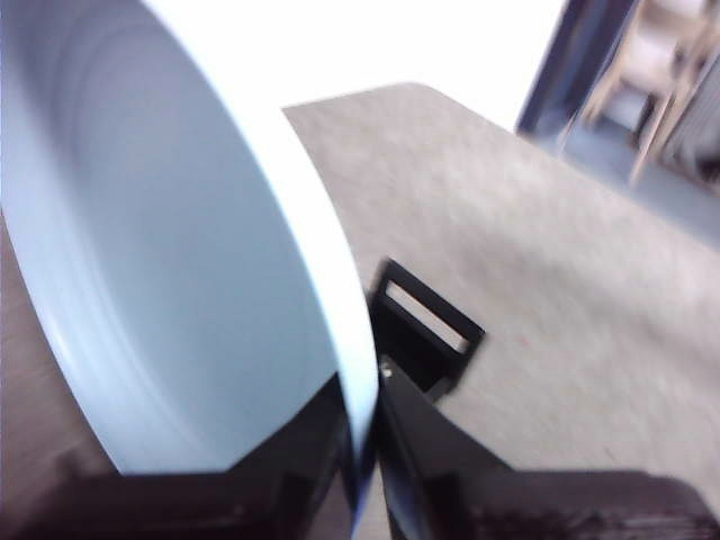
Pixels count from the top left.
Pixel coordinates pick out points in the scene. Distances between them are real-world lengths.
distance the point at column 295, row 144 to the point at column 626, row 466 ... 500 mm
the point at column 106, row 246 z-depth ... 202 mm
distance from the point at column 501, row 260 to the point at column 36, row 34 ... 583 mm
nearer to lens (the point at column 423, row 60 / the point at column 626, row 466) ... the point at column 626, row 466
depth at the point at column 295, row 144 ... 99 mm
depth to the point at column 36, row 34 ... 167 mm
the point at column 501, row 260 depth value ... 672 mm
